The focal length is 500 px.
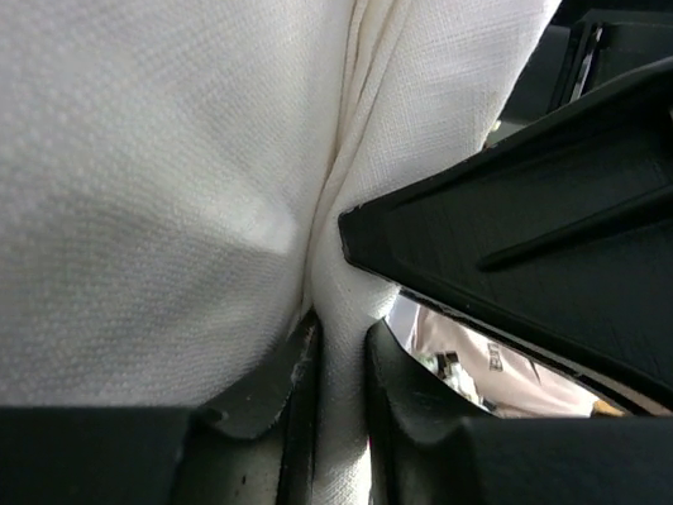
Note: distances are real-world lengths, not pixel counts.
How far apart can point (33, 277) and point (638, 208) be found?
0.327 feet

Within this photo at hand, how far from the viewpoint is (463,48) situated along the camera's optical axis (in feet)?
0.422

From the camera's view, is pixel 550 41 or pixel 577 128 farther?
pixel 550 41

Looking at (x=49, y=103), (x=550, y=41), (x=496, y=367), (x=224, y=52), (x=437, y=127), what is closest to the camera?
(x=49, y=103)

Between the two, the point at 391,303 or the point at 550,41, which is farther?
the point at 550,41

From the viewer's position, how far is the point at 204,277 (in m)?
0.098

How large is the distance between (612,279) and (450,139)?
58mm

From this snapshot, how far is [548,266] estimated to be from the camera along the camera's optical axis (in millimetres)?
98

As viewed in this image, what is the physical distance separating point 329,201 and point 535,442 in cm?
11.0

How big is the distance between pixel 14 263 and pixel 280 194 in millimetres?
66

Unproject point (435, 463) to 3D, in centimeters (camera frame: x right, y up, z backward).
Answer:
(0.9, -1.8, -4.3)

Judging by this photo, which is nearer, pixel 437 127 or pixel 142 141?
pixel 142 141

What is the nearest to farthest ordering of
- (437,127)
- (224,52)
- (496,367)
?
1. (224,52)
2. (437,127)
3. (496,367)

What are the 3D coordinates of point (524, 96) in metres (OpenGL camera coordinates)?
(0.114, 0.094, -0.298)

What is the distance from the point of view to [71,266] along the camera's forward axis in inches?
2.67

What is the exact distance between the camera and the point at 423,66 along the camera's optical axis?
129mm

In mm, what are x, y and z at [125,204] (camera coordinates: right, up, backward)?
(-31, 7, -73)

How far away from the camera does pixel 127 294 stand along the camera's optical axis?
0.079m

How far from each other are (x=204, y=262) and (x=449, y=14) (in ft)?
0.293

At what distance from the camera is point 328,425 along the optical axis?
127 millimetres

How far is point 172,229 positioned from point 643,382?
8.5cm

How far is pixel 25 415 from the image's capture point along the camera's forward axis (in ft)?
0.114

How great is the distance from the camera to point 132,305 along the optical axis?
81mm
